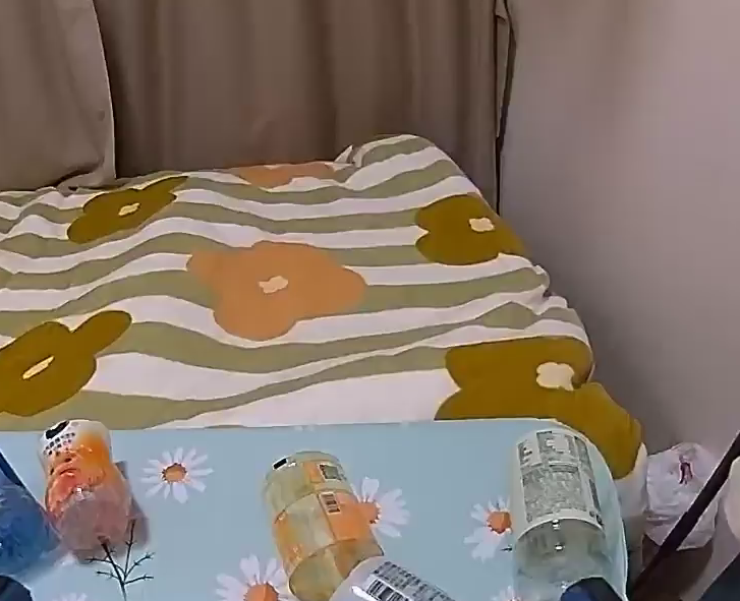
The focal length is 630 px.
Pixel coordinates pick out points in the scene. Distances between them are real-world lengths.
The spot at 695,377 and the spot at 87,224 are 122.3 centimeters apart.
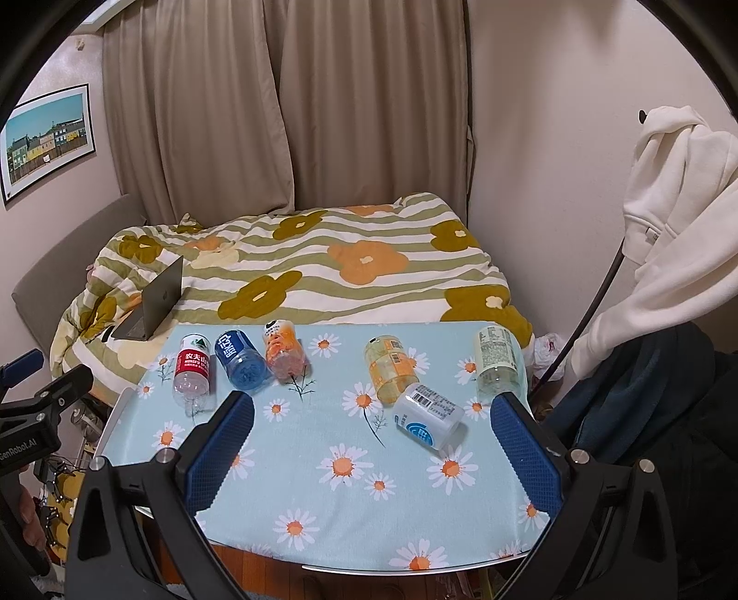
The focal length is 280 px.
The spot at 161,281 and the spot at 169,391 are 58.5 centimeters apart.
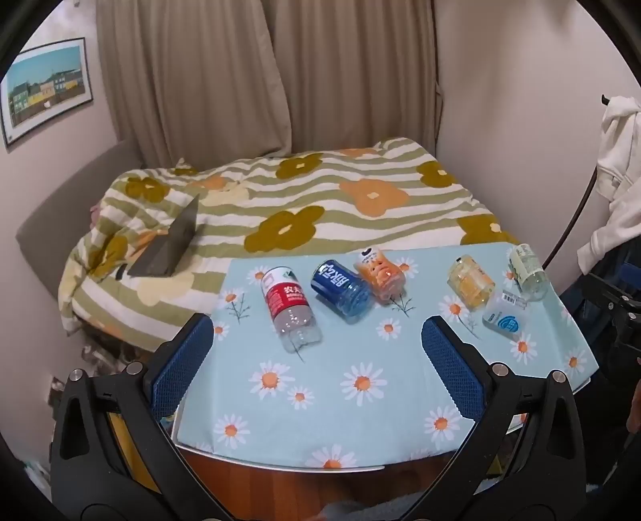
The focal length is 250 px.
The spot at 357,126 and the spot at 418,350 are 150.3 centimeters apart.
